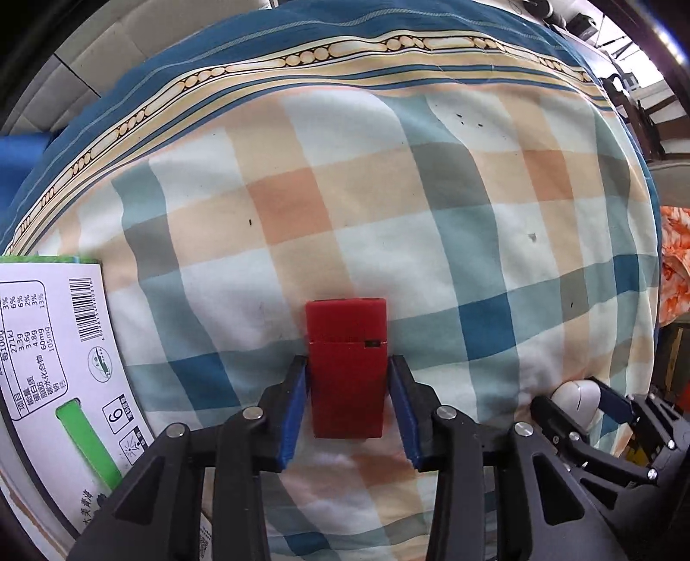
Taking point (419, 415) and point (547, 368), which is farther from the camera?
point (547, 368)

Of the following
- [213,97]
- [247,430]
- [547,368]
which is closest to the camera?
[247,430]

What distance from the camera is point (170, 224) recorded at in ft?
0.313

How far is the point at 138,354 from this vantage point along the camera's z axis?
0.097 metres

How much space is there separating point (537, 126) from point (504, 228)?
3.01 inches

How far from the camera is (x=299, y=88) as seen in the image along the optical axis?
9.2 centimetres

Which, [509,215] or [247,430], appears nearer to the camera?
[247,430]

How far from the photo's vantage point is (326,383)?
10.3cm

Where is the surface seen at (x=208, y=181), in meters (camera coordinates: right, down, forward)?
(-0.059, -0.048, 0.095)

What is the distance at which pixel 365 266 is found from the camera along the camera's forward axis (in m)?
0.101

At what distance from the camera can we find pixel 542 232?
103 mm

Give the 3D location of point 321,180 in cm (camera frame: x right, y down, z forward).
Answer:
(-1.0, -4.5, 10.0)

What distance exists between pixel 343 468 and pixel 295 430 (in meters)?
0.052

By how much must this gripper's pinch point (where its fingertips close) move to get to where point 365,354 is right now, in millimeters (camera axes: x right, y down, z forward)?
(8, -11, -29)

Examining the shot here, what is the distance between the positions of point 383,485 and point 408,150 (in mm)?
159

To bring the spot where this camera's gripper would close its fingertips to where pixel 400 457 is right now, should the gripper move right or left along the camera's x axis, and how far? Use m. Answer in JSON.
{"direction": "right", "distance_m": 0.027}

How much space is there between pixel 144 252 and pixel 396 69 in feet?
0.491

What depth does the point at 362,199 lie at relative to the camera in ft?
0.331

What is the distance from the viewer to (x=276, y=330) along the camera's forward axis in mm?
101

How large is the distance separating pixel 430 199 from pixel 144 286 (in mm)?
131

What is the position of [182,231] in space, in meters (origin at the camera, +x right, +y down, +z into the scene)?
(-0.070, -0.026, 0.096)

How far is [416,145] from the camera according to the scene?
9.8 centimetres

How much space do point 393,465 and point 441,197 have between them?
125 mm

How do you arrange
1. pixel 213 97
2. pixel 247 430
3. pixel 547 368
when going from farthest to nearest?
pixel 547 368
pixel 213 97
pixel 247 430

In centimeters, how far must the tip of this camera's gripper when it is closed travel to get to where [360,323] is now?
3.8

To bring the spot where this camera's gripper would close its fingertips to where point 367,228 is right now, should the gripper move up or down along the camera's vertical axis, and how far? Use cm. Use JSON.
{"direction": "up", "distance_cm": 6.0}
